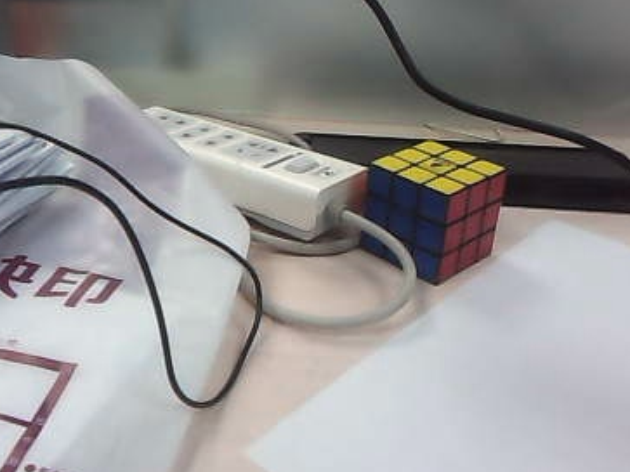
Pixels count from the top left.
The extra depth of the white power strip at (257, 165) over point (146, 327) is 12.5 cm.
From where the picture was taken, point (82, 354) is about 33.7 cm away.
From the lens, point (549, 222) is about 53.0 cm away.
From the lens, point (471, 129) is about 67.8 cm away.
